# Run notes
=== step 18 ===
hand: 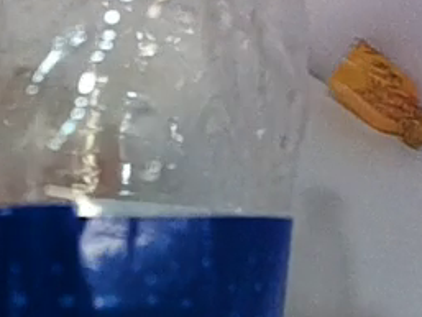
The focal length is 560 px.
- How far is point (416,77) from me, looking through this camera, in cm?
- 55.4 cm
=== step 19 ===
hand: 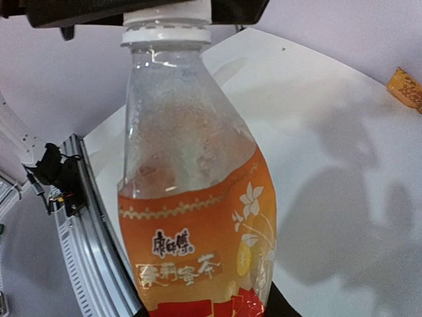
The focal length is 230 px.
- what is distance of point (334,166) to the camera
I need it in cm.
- 36.7 cm
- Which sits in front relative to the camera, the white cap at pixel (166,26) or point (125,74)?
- The white cap at pixel (166,26)
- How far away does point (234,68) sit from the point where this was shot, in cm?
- 60.2 cm
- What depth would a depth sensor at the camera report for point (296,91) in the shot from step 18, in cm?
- 58.1 cm
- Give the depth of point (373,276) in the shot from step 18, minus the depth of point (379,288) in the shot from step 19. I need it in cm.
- 20.8 cm
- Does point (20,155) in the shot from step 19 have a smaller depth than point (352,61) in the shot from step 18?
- Yes
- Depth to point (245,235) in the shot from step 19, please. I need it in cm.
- 5.7 cm
